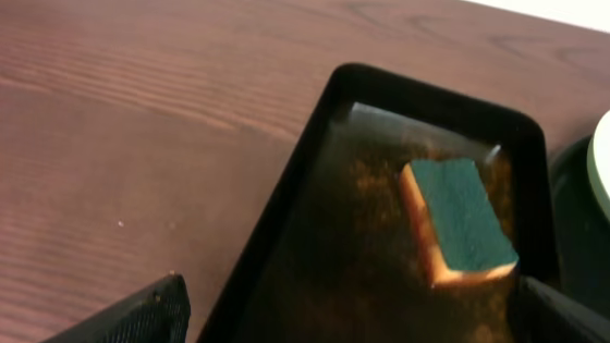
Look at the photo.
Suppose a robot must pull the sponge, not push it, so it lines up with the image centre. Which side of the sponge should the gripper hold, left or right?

Left.

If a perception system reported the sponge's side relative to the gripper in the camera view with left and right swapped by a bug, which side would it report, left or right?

Left.

